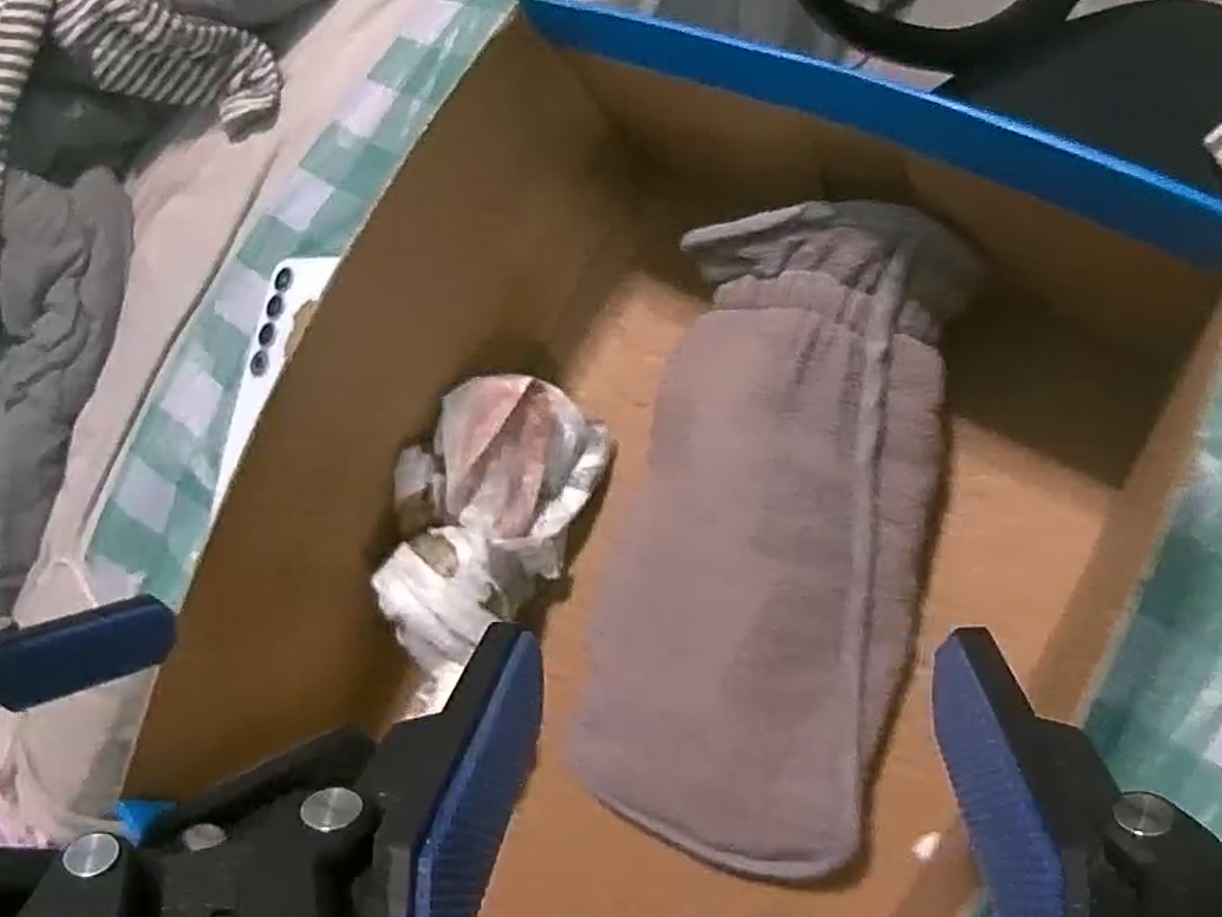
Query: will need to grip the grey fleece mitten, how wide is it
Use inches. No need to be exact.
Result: Close to 4 in.
